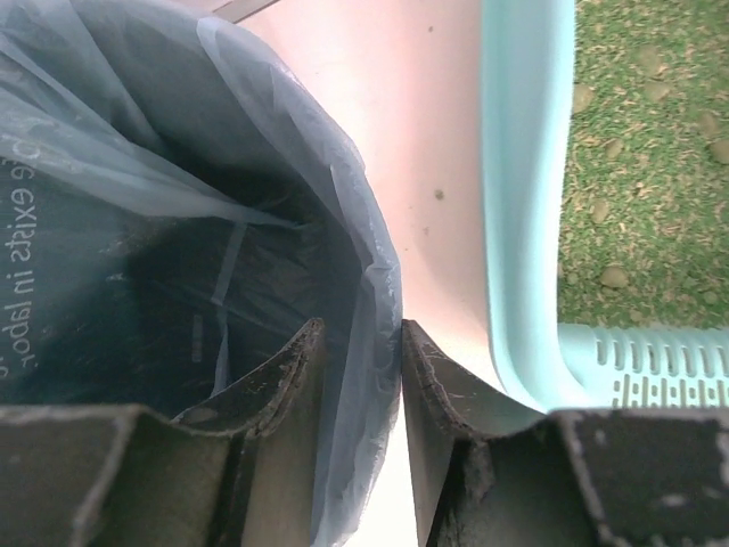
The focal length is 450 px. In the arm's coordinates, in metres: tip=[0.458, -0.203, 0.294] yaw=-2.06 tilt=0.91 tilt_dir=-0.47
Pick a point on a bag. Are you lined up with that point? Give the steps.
Bag: at (264, 236)
Spot straight below the gripper: (373, 303)
Error right in the picture ~ -0.082 m
Error up in the picture ~ 0.054 m
Picture right, in the arm's axes = (cos(yaw), sin(yaw)) = (cos(-2.06), sin(-2.06)) = (-0.470, -0.883)
Picture up, in the arm's axes = (-sin(yaw), cos(yaw)) = (0.883, -0.470)
Move = error right * picture right + error up * picture up = -0.082 * (-0.470, -0.883) + 0.054 * (0.883, -0.470) = (0.086, 0.047) m
Goal = tip + move = (0.458, -0.203) + (0.086, 0.047) = (0.544, -0.156) m
Distance to move = sqrt(0.086**2 + 0.047**2) = 0.098 m
Lined up (within 0.02 m)? 0.098 >= 0.02, so no
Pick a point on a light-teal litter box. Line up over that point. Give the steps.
Light-teal litter box: at (553, 365)
Spot straight below the gripper: (373, 303)
Error right in the picture ~ 0.127 m
Error up in the picture ~ -0.040 m
Picture right, in the arm's axes = (cos(yaw), sin(yaw)) = (cos(-2.06), sin(-2.06)) = (-0.470, -0.883)
Picture up, in the arm's axes = (-sin(yaw), cos(yaw)) = (0.883, -0.470)
Move = error right * picture right + error up * picture up = 0.127 * (-0.470, -0.883) + (-0.040) * (0.883, -0.470) = (-0.095, -0.093) m
Goal = tip + move = (0.458, -0.203) + (-0.095, -0.093) = (0.363, -0.296) m
Distance to move = sqrt((-0.095)**2 + (-0.093)**2) = 0.133 m
Lined up already (within 0.02 m)? 0.133 >= 0.02, so no
